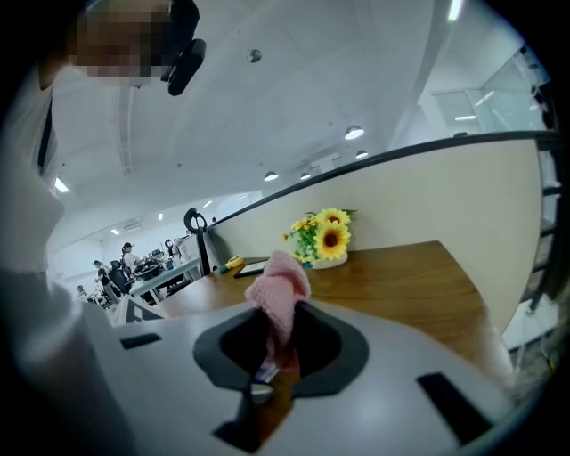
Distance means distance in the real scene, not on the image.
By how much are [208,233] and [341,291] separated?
1.077 m

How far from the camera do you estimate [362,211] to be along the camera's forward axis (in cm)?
37.7

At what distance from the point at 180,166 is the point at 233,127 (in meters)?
1.965

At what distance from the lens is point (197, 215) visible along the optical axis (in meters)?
0.872

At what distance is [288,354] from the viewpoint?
0.083 m

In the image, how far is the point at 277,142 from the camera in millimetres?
4176

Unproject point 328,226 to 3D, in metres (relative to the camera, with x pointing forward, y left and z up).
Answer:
(0.322, -0.103, 0.010)

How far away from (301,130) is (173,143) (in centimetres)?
380.8

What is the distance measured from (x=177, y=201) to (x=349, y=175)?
4653mm

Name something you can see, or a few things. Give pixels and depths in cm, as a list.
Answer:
- cloth [277,290]: 8.7 cm

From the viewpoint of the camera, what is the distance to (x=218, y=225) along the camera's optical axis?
0.885m

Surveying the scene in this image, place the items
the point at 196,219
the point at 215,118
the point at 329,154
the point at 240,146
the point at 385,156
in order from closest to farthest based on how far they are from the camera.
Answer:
1. the point at 385,156
2. the point at 196,219
3. the point at 215,118
4. the point at 240,146
5. the point at 329,154

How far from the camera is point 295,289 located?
97mm

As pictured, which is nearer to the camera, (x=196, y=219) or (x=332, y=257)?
(x=332, y=257)

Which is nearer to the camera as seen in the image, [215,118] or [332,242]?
[332,242]

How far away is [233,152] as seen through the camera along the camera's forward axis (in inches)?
157.55

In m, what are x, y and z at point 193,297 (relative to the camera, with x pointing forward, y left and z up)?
(0.456, 0.383, -0.275)

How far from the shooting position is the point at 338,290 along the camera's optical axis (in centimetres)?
27.6
